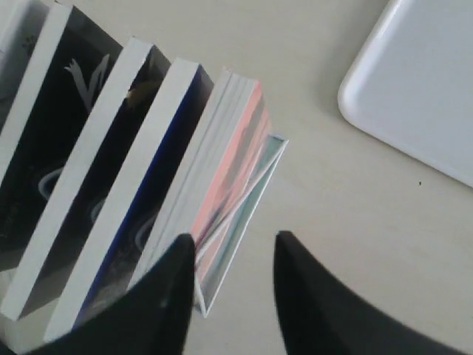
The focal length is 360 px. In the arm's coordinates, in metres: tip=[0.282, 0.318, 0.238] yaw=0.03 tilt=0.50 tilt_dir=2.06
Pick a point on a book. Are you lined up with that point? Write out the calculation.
Book: pixel (120, 109)
Going straight down, the gripper lands at: (288, 218)
Gap right in the picture ≈ -0.061 m
Gap up in the picture ≈ 0.061 m
Picture right, in the arm's axes = (cos(yaw), sin(yaw)) = (cos(0.03), sin(0.03)) = (1.000, 0.030)
Picture up, in the arm's axes = (-sin(yaw), cos(yaw)) = (-0.030, 1.000)
Move = gap right * picture right + gap up * picture up = -0.061 * (1.000, 0.030) + 0.061 * (-0.030, 1.000) = (-0.063, 0.059) m
Goal = tip + move = (0.282, 0.318) + (-0.063, 0.059) = (0.219, 0.377) m
Length of the move = sqrt((-0.063)^2 + 0.059^2) = 0.086 m
Lined up (within 0.02 m)? 0.086 >= 0.02, so no
